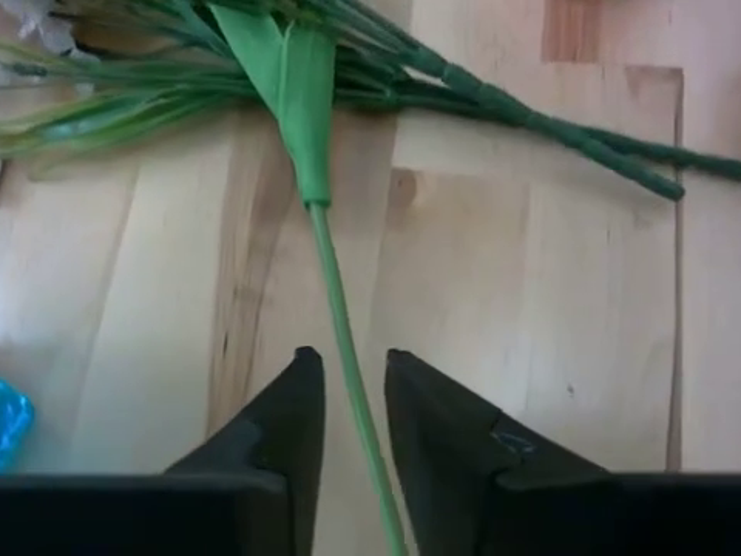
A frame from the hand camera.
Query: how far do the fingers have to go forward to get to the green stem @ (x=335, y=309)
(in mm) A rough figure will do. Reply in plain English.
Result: About 42 millimeters.
